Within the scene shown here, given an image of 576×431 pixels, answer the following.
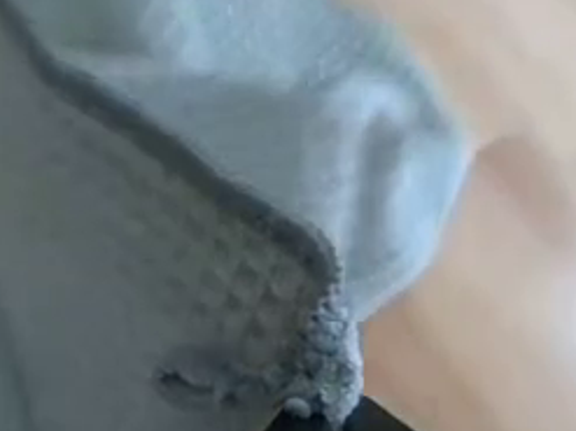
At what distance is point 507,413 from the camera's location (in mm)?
277

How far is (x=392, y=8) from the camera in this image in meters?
0.37

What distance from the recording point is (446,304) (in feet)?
0.96

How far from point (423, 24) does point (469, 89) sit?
0.04 metres

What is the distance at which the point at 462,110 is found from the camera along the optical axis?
0.35 m

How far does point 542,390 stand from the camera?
289 millimetres

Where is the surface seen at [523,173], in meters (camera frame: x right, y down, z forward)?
(0.105, -0.018, 0.346)

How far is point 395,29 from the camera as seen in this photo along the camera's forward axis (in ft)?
1.18

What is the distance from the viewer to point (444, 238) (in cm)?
30.9

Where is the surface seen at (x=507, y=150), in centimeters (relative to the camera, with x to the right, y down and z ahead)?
(9.9, -2.9, 35.0)

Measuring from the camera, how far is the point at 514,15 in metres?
0.40

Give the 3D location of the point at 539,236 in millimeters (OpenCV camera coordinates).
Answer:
(108, 10, 330)

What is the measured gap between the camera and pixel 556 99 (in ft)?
1.25
